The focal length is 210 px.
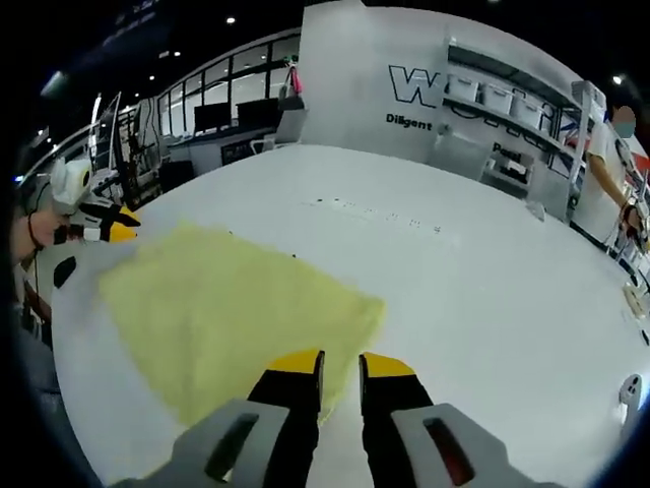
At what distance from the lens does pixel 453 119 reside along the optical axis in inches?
69.59

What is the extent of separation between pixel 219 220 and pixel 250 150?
2112mm

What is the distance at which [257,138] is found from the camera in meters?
2.015

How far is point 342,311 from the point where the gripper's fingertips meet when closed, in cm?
7.4

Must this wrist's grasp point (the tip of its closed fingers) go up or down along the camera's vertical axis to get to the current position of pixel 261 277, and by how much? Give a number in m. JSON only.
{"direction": "up", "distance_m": 0.031}

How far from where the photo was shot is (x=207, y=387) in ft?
0.420

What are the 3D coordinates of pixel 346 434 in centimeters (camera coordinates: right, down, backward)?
(0.7, 12.9, -11.4)

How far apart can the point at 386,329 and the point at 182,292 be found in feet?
0.752

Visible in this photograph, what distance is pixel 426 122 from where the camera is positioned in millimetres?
1937

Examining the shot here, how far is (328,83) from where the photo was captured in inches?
77.60

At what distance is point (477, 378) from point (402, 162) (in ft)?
2.675

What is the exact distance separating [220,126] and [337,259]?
3.049 meters

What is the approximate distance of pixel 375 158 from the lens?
0.789 m

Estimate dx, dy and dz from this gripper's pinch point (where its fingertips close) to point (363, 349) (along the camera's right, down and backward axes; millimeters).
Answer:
(10, 24, -41)

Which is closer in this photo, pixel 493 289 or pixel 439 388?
pixel 439 388

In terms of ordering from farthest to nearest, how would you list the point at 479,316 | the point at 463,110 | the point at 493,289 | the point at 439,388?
1. the point at 463,110
2. the point at 493,289
3. the point at 479,316
4. the point at 439,388

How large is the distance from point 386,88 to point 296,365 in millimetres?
2691

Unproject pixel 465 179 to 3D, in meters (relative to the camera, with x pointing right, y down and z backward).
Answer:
(0.513, -0.302, -0.712)

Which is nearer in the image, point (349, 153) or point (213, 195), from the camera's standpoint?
point (213, 195)

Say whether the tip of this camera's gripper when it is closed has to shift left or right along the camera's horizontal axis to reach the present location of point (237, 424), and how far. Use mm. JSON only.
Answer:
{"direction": "left", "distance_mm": 44}

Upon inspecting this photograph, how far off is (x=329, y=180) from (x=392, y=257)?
12.38 inches

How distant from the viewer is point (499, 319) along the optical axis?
0.646ft

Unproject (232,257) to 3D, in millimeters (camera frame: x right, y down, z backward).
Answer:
(-135, 4, -253)

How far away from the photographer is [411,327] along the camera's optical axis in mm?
194

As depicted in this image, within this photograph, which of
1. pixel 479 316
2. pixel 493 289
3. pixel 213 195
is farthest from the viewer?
pixel 213 195

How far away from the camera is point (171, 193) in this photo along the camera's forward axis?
1.516 ft

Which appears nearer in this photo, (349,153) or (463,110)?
(349,153)
